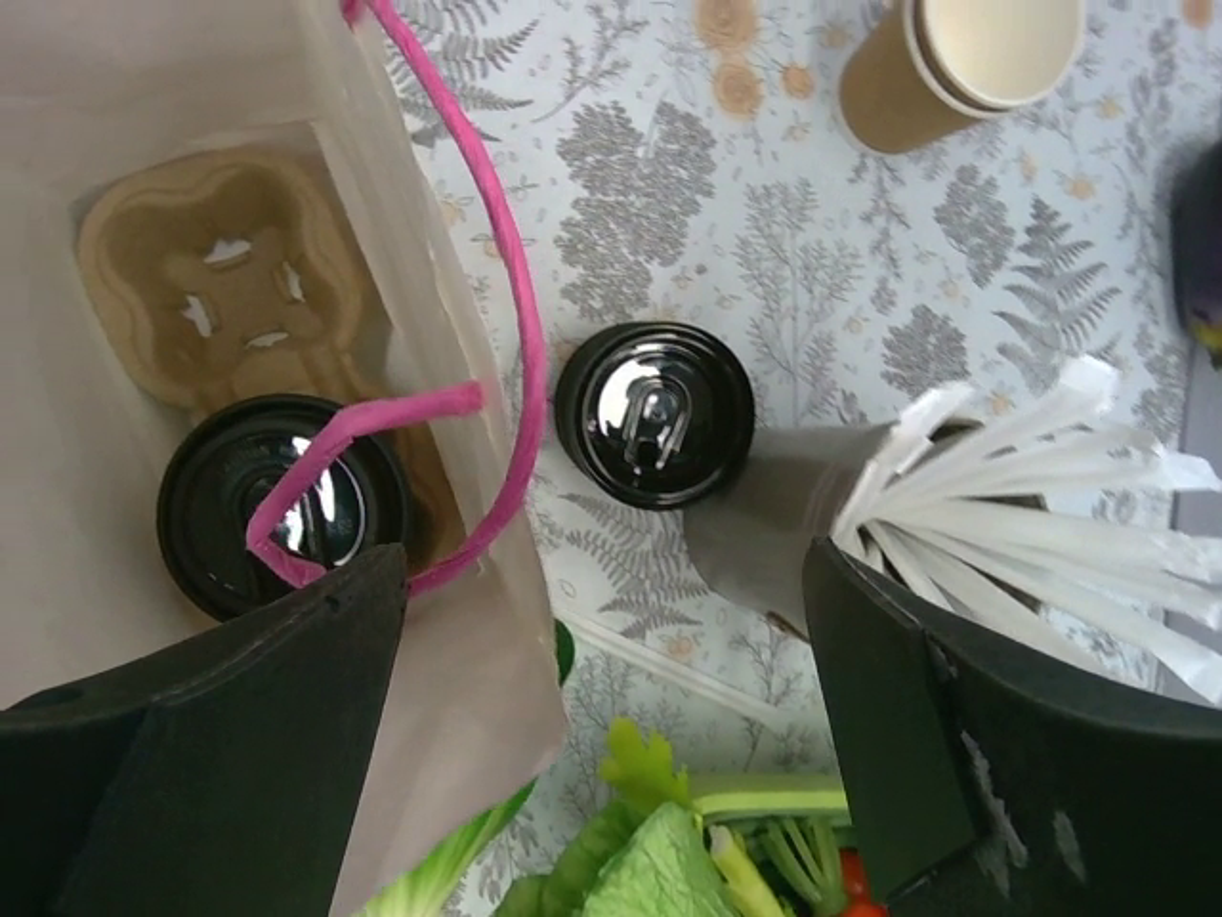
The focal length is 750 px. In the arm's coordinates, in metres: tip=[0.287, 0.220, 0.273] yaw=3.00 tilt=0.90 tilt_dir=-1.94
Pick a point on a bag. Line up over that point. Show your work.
Bag: pixel (125, 86)
Where the gripper would land: (480, 504)
Gap right in the picture ≈ -0.130 m
Gap up in the picture ≈ 0.146 m
Picture right, in the arm's axes = (cos(yaw), sin(yaw)) = (cos(3.00), sin(3.00)) = (-0.990, 0.141)
Picture up, in the arm's axes = (-sin(yaw), cos(yaw)) = (-0.141, -0.990)
Move = gap right × picture right + gap up × picture up = -0.130 × (-0.990, 0.141) + 0.146 × (-0.141, -0.990) = (0.108, -0.163) m
Target = tip + move = (0.287, 0.220) + (0.108, -0.163) = (0.395, 0.057) m
Distance to move = √(0.108² + (-0.163)²) = 0.196 m
Lined up already (within 0.02 m)? 0.196 ≥ 0.02, so no
